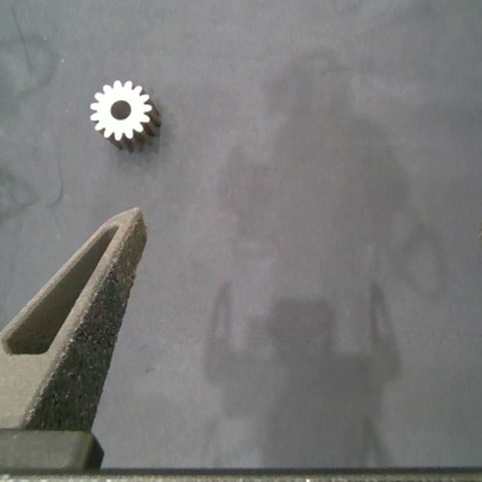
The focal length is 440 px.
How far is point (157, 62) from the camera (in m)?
0.328
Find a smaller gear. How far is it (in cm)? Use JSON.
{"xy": [125, 115], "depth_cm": 30.7}
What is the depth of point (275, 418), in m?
0.296
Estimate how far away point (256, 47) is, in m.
0.328
